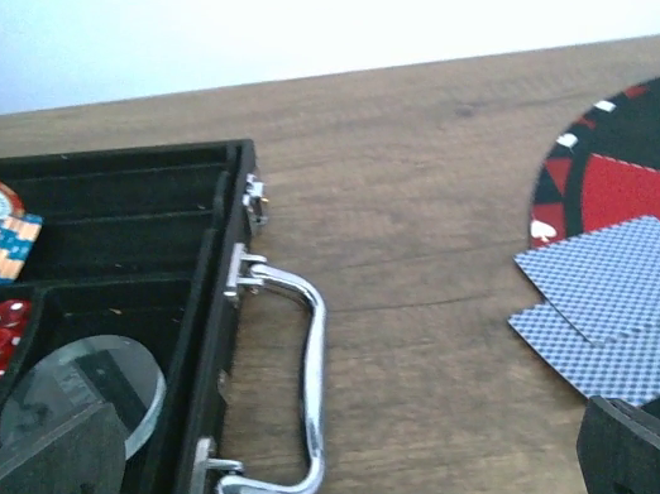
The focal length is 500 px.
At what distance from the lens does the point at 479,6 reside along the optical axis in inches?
16.45

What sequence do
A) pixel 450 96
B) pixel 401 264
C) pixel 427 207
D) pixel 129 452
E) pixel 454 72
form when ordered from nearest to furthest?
pixel 129 452 → pixel 401 264 → pixel 427 207 → pixel 450 96 → pixel 454 72

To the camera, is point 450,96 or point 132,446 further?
point 450,96

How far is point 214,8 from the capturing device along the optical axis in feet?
1.290

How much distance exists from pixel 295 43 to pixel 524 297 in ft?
0.984

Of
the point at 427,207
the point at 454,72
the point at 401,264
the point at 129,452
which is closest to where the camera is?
the point at 129,452

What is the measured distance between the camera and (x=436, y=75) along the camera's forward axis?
40.4 cm

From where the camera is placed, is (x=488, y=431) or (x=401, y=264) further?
(x=401, y=264)

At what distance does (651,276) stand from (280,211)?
196 mm

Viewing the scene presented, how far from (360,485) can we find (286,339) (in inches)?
2.88

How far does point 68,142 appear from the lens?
37.5 centimetres

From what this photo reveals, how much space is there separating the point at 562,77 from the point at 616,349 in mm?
266

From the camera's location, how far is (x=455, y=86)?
0.388 metres

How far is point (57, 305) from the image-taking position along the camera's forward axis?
0.234m

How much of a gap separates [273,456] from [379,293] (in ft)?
0.297

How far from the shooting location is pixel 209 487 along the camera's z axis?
0.156 metres

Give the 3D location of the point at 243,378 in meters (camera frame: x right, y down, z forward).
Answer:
(-0.037, 0.056, 0.213)

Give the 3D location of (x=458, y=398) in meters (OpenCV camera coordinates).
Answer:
(0.052, 0.061, 0.197)

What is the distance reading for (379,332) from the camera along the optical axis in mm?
224

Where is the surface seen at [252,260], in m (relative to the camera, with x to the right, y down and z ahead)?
(-0.035, 0.006, 0.228)

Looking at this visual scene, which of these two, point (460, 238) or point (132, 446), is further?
point (460, 238)

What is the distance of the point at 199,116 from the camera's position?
38.7 cm

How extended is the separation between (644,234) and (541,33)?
269 millimetres
